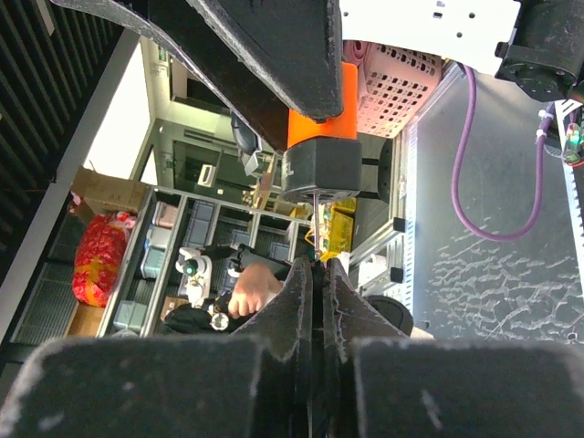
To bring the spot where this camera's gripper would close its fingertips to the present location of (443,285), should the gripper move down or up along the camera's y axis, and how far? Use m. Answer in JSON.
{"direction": "down", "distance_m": 0.088}

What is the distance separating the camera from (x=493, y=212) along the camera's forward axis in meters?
0.527

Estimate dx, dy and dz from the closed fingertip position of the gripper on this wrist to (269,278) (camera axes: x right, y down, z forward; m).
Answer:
(-0.069, 0.146, 0.934)

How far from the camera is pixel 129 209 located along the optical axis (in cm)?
358.0

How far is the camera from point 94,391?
3.3 cm

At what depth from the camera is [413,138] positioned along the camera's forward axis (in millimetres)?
849

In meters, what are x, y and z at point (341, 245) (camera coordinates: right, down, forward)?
(0.454, 0.243, 3.535)

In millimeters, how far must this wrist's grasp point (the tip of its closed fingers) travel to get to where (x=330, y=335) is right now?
73

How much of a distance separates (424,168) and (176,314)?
77.1 cm

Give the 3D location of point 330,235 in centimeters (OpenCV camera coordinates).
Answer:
(35.7, 15.3, 355.8)

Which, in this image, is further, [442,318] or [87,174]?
[87,174]

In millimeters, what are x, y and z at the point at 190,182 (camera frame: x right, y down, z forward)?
(-1130, -414, 4536)

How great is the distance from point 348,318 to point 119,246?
370.2cm

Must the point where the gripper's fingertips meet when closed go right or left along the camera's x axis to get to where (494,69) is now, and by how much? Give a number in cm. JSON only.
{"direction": "right", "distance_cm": 17.6}

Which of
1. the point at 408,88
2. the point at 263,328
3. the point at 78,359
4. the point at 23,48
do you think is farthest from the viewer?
the point at 23,48

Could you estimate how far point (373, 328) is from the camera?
0.263 feet

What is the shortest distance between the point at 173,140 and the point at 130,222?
4.527 feet

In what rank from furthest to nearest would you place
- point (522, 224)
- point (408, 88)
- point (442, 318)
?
point (408, 88)
point (442, 318)
point (522, 224)

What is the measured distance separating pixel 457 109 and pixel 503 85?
0.120 meters

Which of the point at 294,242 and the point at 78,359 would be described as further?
the point at 294,242

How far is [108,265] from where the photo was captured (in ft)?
11.026

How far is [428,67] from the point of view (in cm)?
77.5

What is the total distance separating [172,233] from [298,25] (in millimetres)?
3652

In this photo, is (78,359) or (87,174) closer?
(78,359)

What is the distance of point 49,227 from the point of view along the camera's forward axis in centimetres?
348.0

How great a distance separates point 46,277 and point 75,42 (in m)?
2.061

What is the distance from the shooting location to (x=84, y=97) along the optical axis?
3.954 metres
